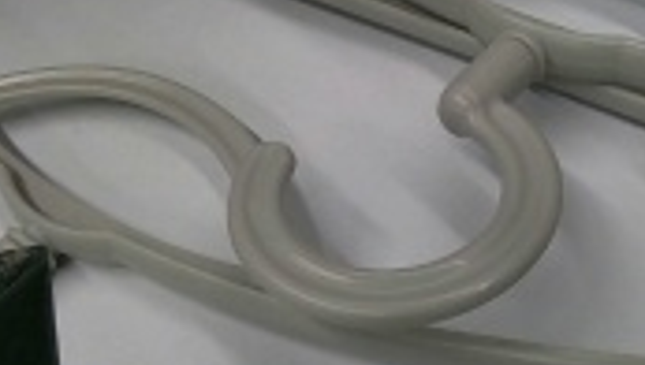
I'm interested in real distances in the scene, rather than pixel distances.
est. distance the point at column 479, row 169 to the point at column 464, row 348: 5 centimeters
the point at column 464, row 348 depth from viewpoint: 15 centimeters
shallower of the point at column 109, row 27 and the point at column 564, row 232: The point at column 564, row 232
viewer distance to the point at column 639, row 363: 14 centimeters
sensor-to-point at column 479, row 169 distance: 19 centimeters
the point at column 199, row 255 range from camera: 18 centimeters
